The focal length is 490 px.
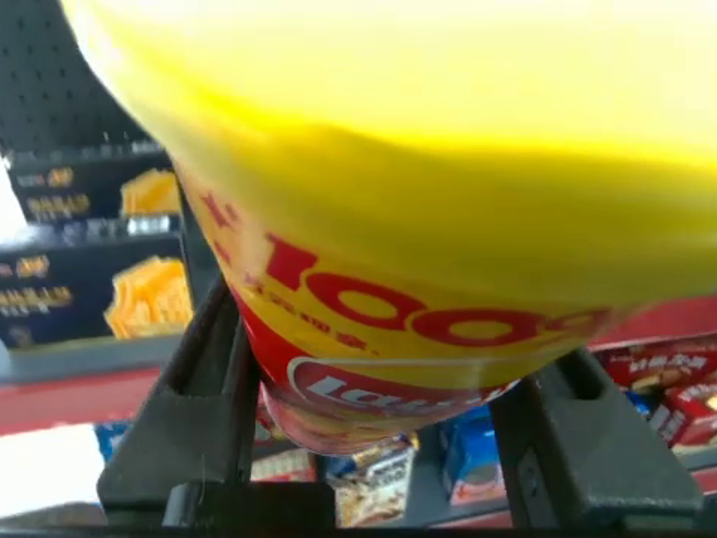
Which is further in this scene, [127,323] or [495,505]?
[495,505]

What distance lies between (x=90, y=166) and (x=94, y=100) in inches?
4.27

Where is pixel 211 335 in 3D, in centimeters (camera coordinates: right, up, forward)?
(-2.8, -1.2, 9.0)

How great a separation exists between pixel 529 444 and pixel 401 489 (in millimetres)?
629

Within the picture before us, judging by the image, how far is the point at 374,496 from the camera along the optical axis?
0.636 m

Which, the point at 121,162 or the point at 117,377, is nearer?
the point at 117,377

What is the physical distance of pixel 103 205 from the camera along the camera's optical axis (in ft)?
1.570

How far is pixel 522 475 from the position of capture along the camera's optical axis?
8.6 centimetres

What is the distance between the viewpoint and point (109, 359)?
387mm

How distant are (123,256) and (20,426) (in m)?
0.162

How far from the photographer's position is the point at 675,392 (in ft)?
2.615

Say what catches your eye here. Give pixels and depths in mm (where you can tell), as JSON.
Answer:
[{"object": "held chips can", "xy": [448, 165]}, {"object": "dark blue boxes", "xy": [73, 284], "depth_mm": 359}]

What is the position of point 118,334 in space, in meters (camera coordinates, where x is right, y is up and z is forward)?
(-0.203, -0.055, 0.397)

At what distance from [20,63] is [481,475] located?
743mm

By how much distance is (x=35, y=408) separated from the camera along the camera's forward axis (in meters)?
0.364

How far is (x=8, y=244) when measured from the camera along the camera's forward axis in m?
0.334

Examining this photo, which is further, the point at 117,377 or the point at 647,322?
the point at 647,322

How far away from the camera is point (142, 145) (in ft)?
1.554
